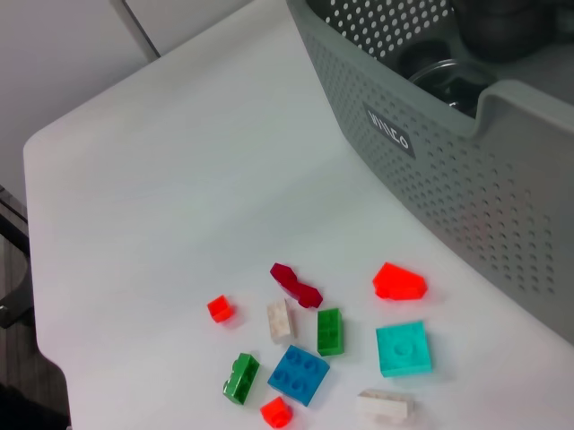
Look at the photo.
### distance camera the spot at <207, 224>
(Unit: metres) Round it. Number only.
0.51

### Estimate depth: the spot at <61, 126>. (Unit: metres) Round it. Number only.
0.75

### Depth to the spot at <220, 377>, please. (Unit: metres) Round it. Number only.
0.40

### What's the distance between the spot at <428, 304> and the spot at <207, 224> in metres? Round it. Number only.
0.23

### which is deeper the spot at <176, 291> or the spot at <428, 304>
spot at <176, 291>

